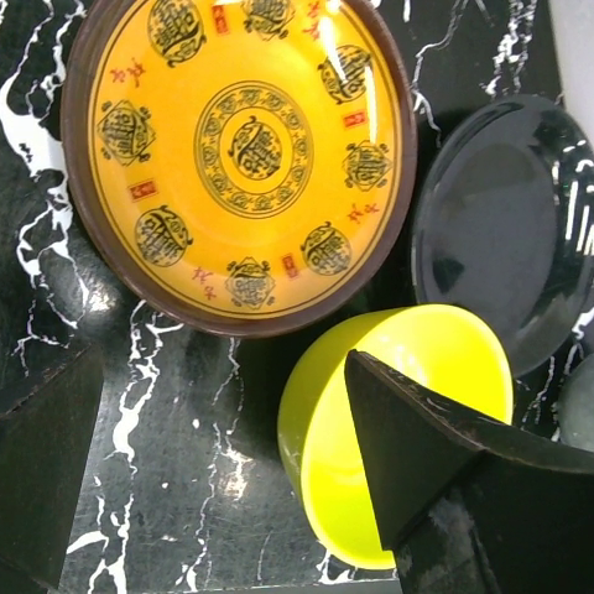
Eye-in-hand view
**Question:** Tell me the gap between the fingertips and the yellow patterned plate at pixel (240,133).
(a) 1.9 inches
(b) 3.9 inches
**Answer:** (b)

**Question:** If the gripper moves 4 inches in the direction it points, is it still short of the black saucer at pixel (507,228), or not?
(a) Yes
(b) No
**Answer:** (a)

